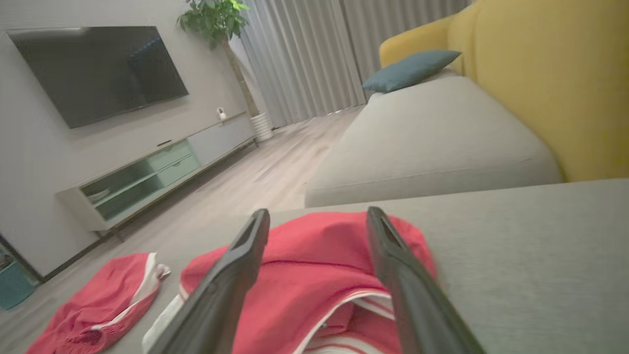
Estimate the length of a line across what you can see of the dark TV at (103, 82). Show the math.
Actual size ~ 75.1 cm
Edge pixels: (87, 27), (113, 115)
Apparent size = sqrt((113 - 87)**2 + (115 - 27)**2) = 92 px
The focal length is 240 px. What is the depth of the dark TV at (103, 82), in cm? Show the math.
Distance from the camera = focal length * actual size / apparent size = 240 * 75.1 / 92 = 195.9 cm
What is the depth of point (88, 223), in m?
1.772
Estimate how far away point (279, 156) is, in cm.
246.4
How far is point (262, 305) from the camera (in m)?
0.209
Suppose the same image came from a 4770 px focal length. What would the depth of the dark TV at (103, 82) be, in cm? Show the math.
Distance from the camera = focal length * actual size / apparent size = 4770 * 75.1 / 92 = 3893.8 cm
